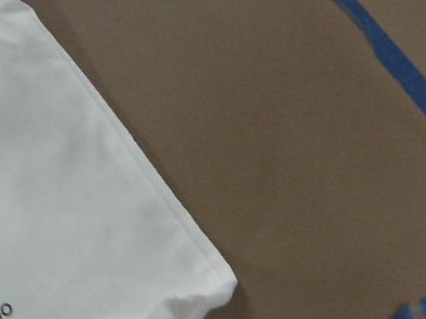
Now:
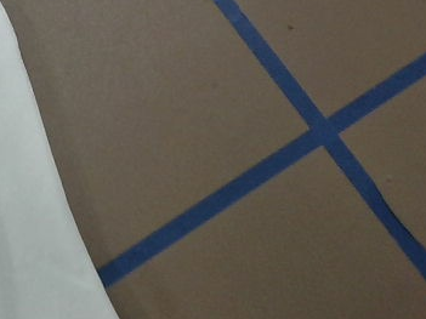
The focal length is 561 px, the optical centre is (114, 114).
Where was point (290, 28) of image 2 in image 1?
out of view
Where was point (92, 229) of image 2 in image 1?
out of view
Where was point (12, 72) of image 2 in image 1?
out of view
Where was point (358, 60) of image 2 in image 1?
out of view
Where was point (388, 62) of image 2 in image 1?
out of view
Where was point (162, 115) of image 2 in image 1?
out of view
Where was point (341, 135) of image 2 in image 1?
out of view
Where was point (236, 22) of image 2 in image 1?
out of view
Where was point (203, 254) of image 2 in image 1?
out of view
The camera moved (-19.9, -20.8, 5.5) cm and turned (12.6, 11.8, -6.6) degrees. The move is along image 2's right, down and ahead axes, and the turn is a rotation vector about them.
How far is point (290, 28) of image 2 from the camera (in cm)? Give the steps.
In image 1: out of view, so can't triangulate
Estimated depth ≈ 31.4 cm
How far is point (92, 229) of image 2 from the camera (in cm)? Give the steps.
In image 1: out of view, so can't triangulate
Estimated depth ≈ 28.7 cm
